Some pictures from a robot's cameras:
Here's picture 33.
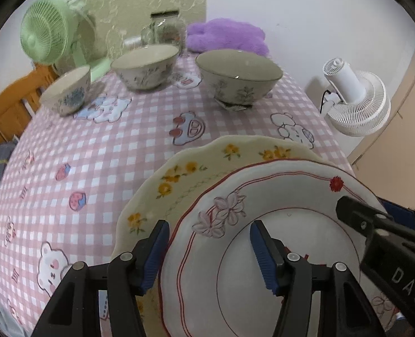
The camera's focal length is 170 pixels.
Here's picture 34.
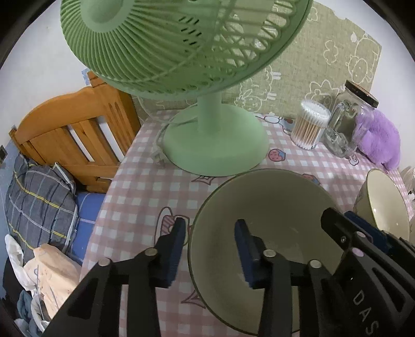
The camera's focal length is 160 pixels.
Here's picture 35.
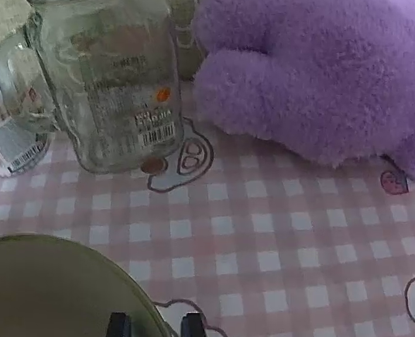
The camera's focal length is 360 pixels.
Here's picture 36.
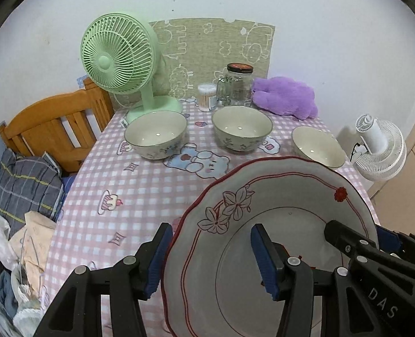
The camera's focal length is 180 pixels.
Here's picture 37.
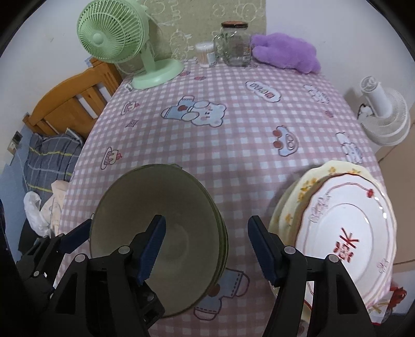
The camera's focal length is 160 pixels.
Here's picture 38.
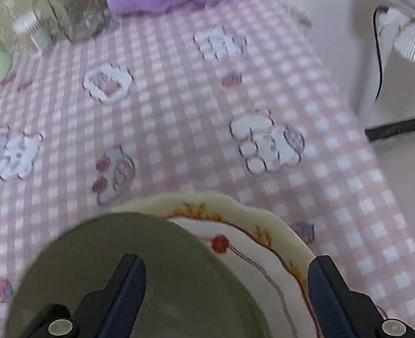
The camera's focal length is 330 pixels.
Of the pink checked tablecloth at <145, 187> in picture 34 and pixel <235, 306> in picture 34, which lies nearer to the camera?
Pixel <235, 306> in picture 34 is the nearer one.
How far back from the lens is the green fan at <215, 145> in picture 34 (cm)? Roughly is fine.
I'd say 22 cm.
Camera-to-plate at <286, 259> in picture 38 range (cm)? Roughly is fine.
Looks like 19 cm.
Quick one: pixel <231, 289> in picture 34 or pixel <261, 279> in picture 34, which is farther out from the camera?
The more distant is pixel <231, 289> in picture 34.
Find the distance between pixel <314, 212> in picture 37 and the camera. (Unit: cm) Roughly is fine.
Maybe 14 cm.
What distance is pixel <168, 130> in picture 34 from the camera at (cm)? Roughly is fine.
That's 25 cm.
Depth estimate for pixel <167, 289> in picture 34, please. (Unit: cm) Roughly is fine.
Estimated at 13 cm.
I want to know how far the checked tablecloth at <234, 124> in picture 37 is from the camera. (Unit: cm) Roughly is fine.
It's roughly 27 cm from the lens.
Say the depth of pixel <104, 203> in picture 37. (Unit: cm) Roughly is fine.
It's 13 cm away.
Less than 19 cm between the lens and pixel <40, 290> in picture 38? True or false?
True
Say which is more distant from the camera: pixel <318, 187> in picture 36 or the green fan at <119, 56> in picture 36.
The green fan at <119, 56> in picture 36 is deeper.
